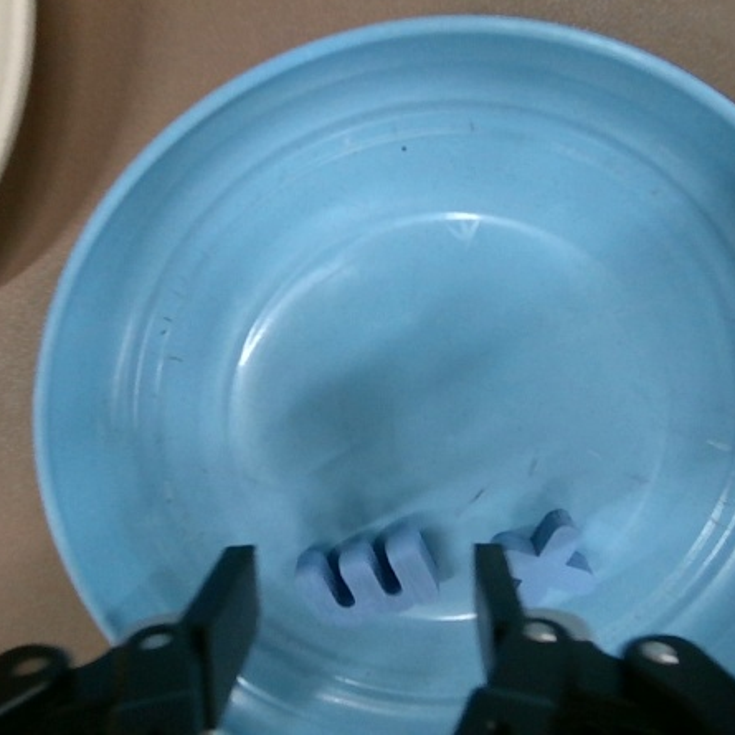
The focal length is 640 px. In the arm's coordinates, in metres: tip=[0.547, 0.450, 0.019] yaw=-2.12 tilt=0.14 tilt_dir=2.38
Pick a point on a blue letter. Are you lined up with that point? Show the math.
Blue letter: pixel (377, 570)
Going straight down, the gripper lands at: (365, 554)
Offset right in the image ≈ 0.003 m
Offset up in the image ≈ -0.005 m
Image right, in the arm's axes = (cos(yaw), sin(yaw)) = (cos(-2.12), sin(-2.12)) = (-0.522, -0.853)
Image up, in the arm's axes = (-sin(yaw), cos(yaw)) = (0.853, -0.522)
Move = offset right * image right + offset up * image up = 0.003 * (-0.522, -0.853) + (-0.005) * (0.853, -0.522) = (-0.006, 0.000) m
Target = tip + move = (0.547, 0.450) + (-0.006, 0.000) = (0.541, 0.450) m
Length of the move = sqrt((-0.006)^2 + 0.000^2) = 0.006 m
Lined up (within 0.02 m)? 0.006 < 0.02, so yes
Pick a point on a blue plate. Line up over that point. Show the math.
Blue plate: pixel (451, 240)
Going straight down, the gripper lands at: (365, 554)
Offset right in the image ≈ 0.024 m
Offset up in the image ≈ 0.084 m
Image right, in the arm's axes = (cos(yaw), sin(yaw)) = (cos(-2.12), sin(-2.12)) = (-0.522, -0.853)
Image up, in the arm's axes = (-sin(yaw), cos(yaw)) = (0.853, -0.522)
Move = offset right * image right + offset up * image up = 0.024 * (-0.522, -0.853) + 0.084 * (0.853, -0.522) = (0.059, -0.064) m
Target = tip + move = (0.547, 0.450) + (0.059, -0.064) = (0.606, 0.386) m
Length of the move = sqrt(0.059^2 + (-0.064)^2) = 0.087 m
Lined up before the move (within 0.02 m)? 0.087 >= 0.02, so no
